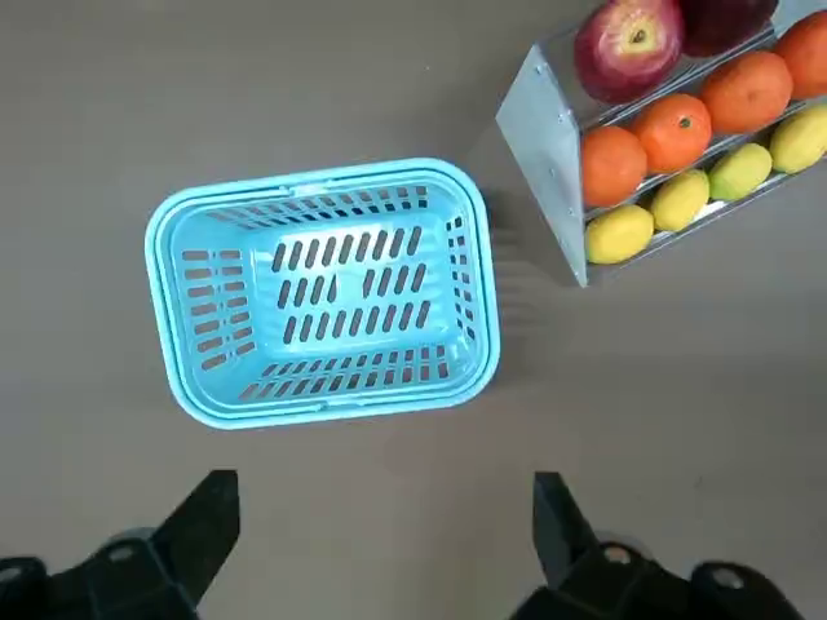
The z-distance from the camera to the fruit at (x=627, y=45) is 36.5 cm.
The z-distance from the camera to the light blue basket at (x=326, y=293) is 64.8 cm.
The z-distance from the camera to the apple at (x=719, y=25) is 37.2 cm.
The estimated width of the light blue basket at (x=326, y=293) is 31.9 cm.
